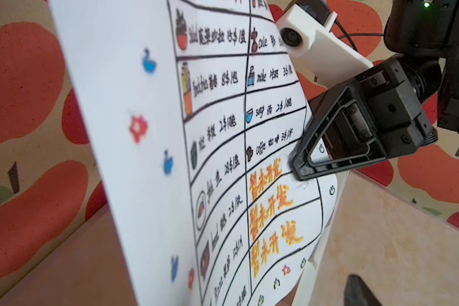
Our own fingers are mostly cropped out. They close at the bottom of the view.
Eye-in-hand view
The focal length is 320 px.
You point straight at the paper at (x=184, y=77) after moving 2.1 cm left and 5.6 cm up.
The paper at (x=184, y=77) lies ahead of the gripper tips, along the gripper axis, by 1.9 cm.
